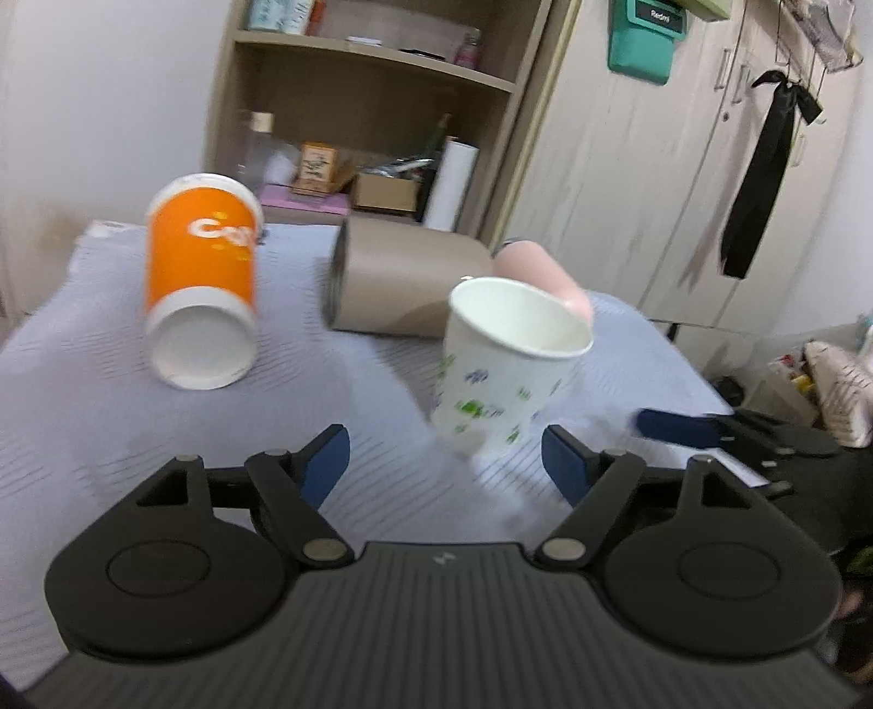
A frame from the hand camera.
<question>First claim: the white leaf-print cup at <510, 348> is closer to the camera than the pink cup at <525, 262>. Second claim: the pink cup at <525, 262> is closer to the camera than the white leaf-print cup at <510, 348>. Which should be rejected, the second claim or the first claim?</question>
<answer>the second claim</answer>
<question>Which direction should the orange paper cup at <204, 220> be pushed, toward the camera or away from the camera, so it ends up the same distance from the lens as the pink cup at <525, 262>?</question>
<answer>away from the camera</answer>
<question>Which direction, right or left in the image, do you nudge the orange paper cup at <204, 220> to move it nearer the white leaf-print cup at <510, 348>?</question>
<answer>right</answer>
<question>Which side of the orange paper cup at <204, 220> needs a block so the white leaf-print cup at <510, 348> can't slide sideways into it, right or left, from the camera's view?</question>
<answer>right</answer>
